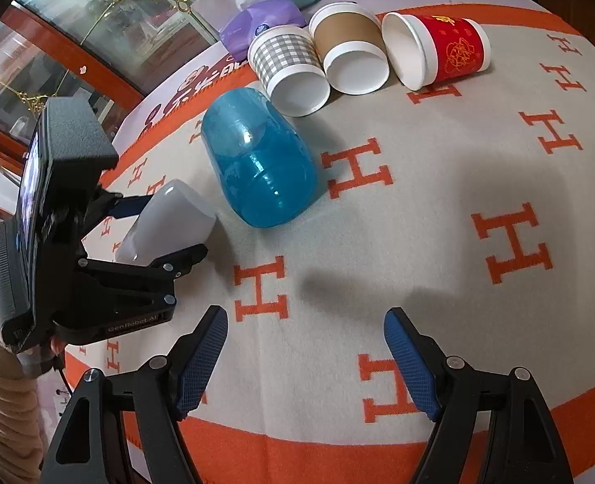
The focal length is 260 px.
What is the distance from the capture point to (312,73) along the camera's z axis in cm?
17.5

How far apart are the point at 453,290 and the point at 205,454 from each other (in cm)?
23.7

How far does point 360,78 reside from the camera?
182 mm

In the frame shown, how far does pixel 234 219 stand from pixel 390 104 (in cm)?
16.7

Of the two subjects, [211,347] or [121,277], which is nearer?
[211,347]

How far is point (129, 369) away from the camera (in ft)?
0.757

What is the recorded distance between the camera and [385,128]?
0.177 m

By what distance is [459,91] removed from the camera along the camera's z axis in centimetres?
15.6

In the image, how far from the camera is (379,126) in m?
0.181

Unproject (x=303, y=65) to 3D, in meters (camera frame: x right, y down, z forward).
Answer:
(0.004, -0.146, 0.173)

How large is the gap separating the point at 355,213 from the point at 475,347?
114 millimetres

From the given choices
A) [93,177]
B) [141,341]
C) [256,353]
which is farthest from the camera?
[141,341]

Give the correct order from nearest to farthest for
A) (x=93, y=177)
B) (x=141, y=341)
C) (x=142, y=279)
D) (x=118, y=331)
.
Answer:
(x=93, y=177), (x=118, y=331), (x=142, y=279), (x=141, y=341)

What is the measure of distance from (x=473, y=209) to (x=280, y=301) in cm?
14.1

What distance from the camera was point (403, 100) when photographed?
0.584ft

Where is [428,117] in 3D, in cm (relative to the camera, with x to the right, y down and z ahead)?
(10.2, -9.9, 16.3)

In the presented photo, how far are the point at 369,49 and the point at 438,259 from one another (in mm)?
165

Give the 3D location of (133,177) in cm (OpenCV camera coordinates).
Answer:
(-29.6, -11.7, 37.8)

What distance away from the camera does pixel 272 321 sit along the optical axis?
6.64 inches

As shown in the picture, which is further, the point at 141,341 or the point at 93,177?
the point at 141,341

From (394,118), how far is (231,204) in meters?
0.143

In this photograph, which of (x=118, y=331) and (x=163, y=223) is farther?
(x=163, y=223)

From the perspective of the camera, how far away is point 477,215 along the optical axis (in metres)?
0.128
